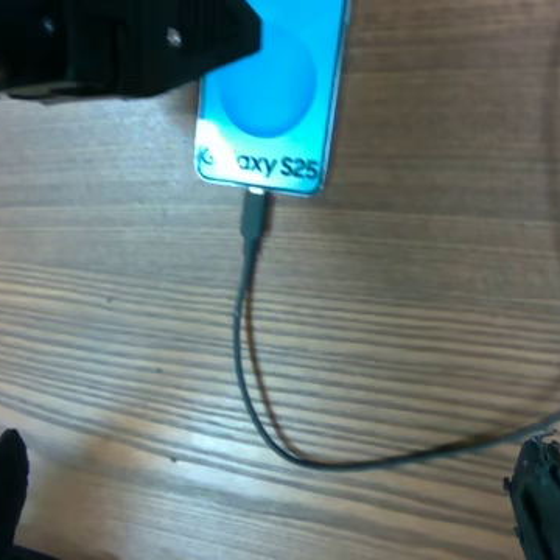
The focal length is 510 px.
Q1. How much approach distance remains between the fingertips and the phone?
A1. 7.4 inches more.

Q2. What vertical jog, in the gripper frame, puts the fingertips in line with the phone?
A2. Target offset 2.0 inches up.

